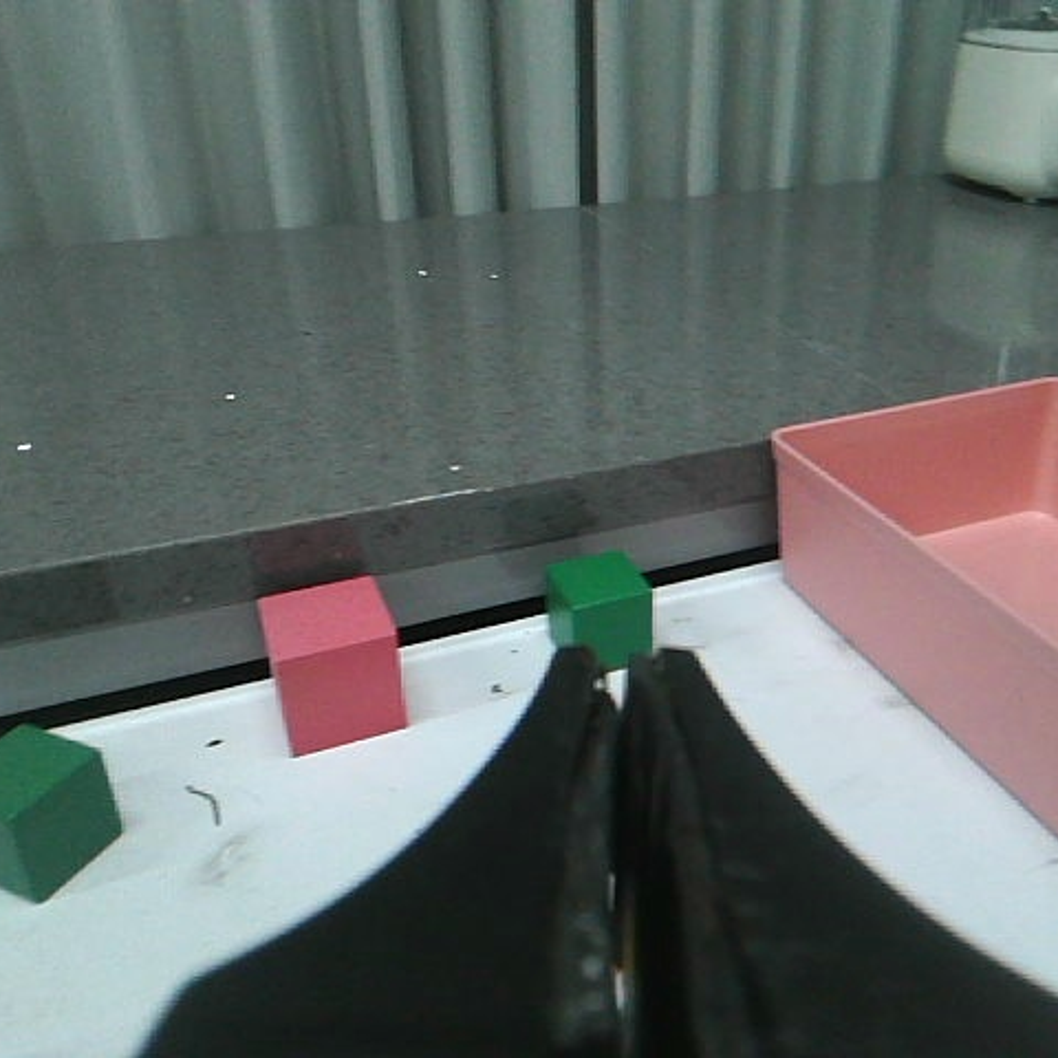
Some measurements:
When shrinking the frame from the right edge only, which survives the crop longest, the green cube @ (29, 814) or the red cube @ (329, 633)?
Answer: The green cube
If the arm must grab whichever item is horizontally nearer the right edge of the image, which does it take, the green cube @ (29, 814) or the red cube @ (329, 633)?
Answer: The red cube
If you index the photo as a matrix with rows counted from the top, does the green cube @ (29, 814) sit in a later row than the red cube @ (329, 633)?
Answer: Yes
